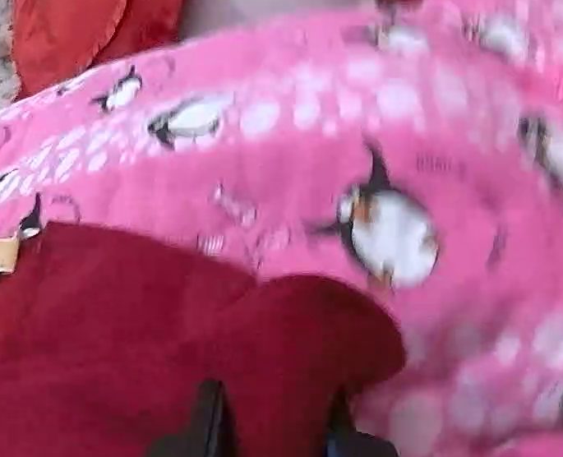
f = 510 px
Tell me how far into the scene the surface at x=316, y=37 sits, measured from the camera. 282 mm
Give me the range from the camera to the surface at x=306, y=386. 109 mm
Tell me the distance between the camera and the surface at x=440, y=90. 208 mm
Depth-wise, which is further back, the surface at x=320, y=73 or the surface at x=494, y=427? The surface at x=320, y=73
Camera distance of the surface at x=490, y=6? 308 mm
Estimate, in the real 3D scene, the distance from the surface at x=440, y=90 to the surface at x=490, y=6. 157 mm
Estimate how far from the lens the surface at x=360, y=318 is. 127 mm
